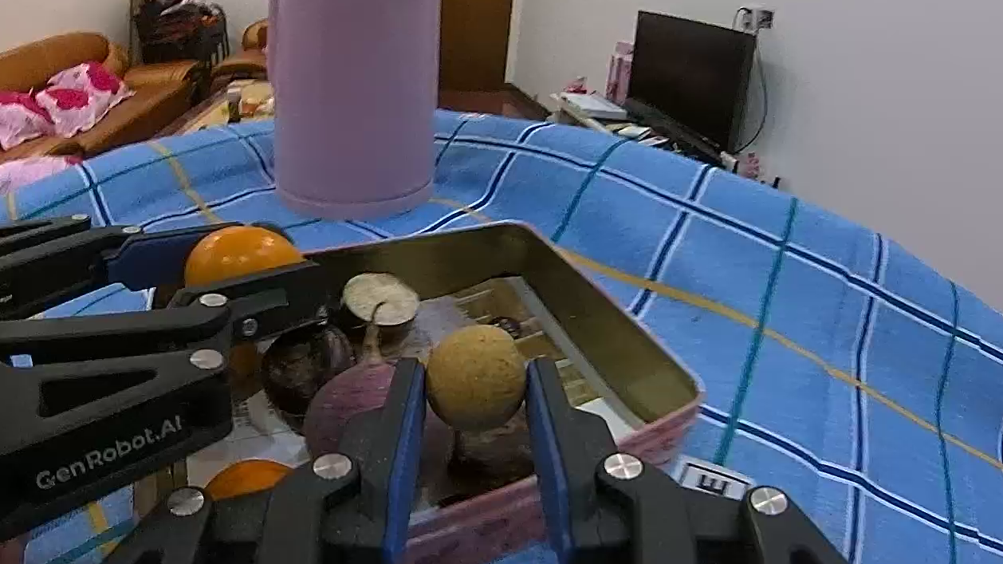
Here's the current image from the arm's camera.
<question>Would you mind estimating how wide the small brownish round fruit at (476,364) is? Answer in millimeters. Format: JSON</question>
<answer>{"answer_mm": 24}</answer>
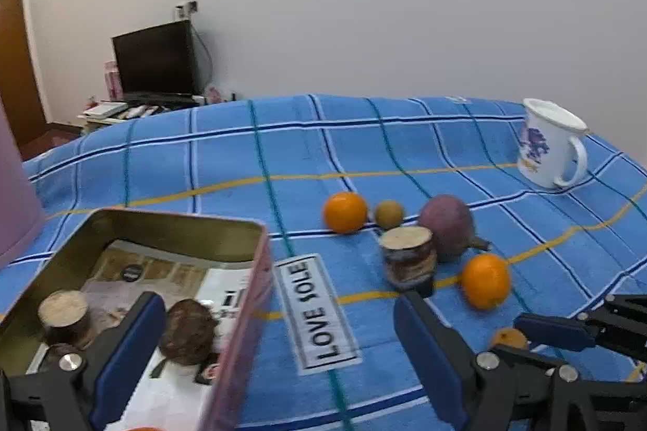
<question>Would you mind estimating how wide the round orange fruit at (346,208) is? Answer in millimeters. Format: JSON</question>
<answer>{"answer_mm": 39}</answer>
